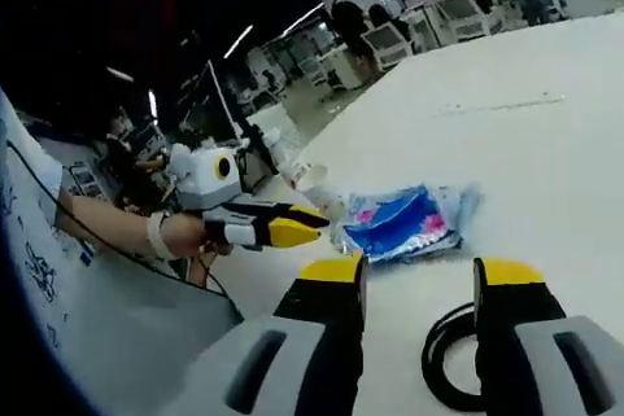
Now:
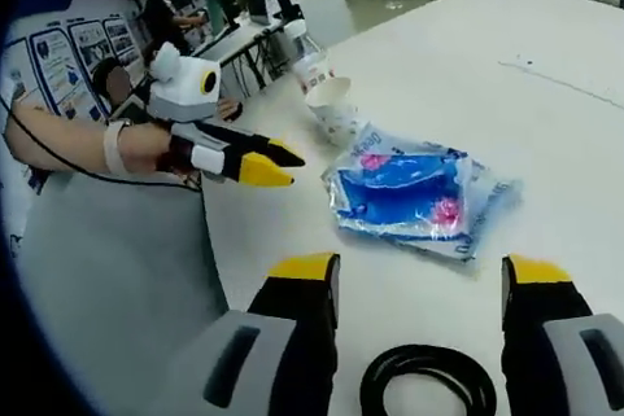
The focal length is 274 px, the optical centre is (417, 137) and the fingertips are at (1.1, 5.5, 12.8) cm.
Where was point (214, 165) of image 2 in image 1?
[247, 237]
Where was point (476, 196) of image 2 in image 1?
[450, 206]
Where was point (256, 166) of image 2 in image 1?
[284, 229]
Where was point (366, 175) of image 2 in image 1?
[365, 224]
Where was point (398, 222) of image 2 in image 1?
[400, 244]
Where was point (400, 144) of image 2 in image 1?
[381, 198]
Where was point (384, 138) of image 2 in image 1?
[367, 198]
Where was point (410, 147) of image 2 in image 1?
[389, 196]
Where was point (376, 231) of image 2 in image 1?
[387, 256]
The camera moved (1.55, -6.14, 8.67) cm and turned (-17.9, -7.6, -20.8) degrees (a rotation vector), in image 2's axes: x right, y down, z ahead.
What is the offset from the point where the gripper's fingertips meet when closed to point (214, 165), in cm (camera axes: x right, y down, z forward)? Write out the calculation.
Match in image 1: (247, 237)
Lens distortion: large, but it mostly cancels out here
Corrected for the turn = (247, 237) rotated by (17.9, 7.6, 20.8) degrees = (290, 92)
Shift in x = 290 - 214 = 76 px
Pixels from centre = 290 - 417 = -127 px
Depth = (focal length · move right - pixels from centre · move ahead) / shift = (274 · 1.55 - (-127) · 8.67) / 76 = (424.7 - (-1101.09)) / 76 = 1525.79 / 76 = 20.1 cm
Right of the camera ≈ -18.8 cm
Down from the camera ≈ 2.5 cm
Offset = (right, down, depth) - fingertips = (-18.8, 2.5, 20.1) - (1.1, 5.5, 12.8) = (-19.9, -3.0, 7.3) cm
Would closing now pinch that exact spot? no
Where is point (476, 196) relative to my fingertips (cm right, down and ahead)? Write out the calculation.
Match in image 1: (450, 206)
Lens distortion: small
Corrected for the turn = (450, 206) rotated by (17.9, 7.6, 20.8) degrees = (474, 135)
Shift in y = 135 - 196 = -61 px
Pixels from centre = 135 - 137 = -2 px
Depth = (focal length · move down - pixels from centre · move ahead) / shift = (274 · (-6.14) - (-2) · 8.67) / (-61) = (-1682.36 - (-17.34)) / (-61) = -1665.02 / (-61) = 27.3 cm
Right of the camera ≈ 6.0 cm
Down from the camera ≈ 6.0 cm
Offset = (right, down, depth) - fingertips = (6.0, 6.0, 27.3) - (1.1, 5.5, 12.8) = (4.9, 0.5, 14.5) cm
Would closing now pinch that exact spot? no
